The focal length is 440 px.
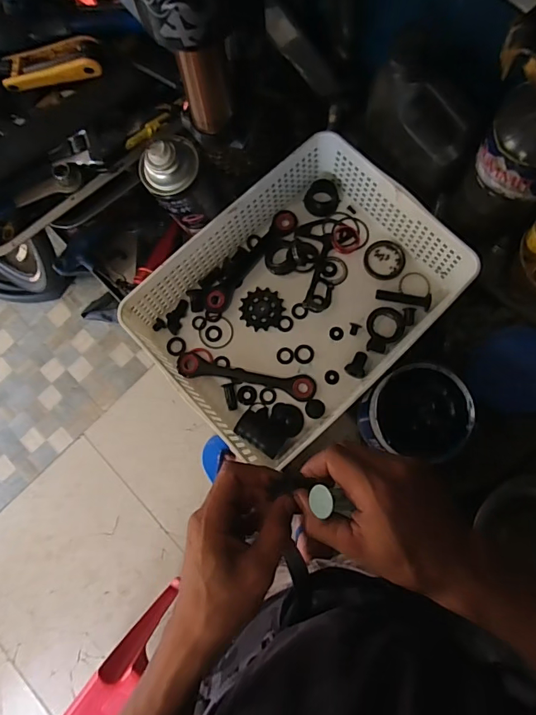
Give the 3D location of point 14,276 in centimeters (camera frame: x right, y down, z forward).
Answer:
(-87.3, -27.8, 151.5)

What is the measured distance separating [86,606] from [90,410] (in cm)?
59.4

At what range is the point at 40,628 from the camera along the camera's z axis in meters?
1.359

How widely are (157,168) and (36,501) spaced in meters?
1.341

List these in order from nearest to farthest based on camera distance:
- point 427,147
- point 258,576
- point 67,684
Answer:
point 258,576, point 427,147, point 67,684

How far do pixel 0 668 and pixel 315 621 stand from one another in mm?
1453

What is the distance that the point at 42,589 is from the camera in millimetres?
1370

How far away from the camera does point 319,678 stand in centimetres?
32.3

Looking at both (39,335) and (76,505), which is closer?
(76,505)

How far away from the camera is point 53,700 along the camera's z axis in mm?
1309

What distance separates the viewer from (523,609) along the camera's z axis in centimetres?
30.2

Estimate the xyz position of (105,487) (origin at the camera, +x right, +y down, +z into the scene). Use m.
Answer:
(-0.516, 0.413, 1.396)

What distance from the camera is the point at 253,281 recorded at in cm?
55.3

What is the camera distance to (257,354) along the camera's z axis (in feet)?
1.757

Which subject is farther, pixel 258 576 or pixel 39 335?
pixel 39 335

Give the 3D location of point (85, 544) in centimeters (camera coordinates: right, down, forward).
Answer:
(-56.5, 57.9, 136.6)

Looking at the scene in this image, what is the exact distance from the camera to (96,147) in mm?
516

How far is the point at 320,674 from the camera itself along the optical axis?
1.076 ft

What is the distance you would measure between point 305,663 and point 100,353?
130.0 centimetres

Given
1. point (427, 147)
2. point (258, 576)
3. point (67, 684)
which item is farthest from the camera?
point (67, 684)

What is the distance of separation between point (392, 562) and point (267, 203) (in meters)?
0.414

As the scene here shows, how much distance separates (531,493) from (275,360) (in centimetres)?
33.8
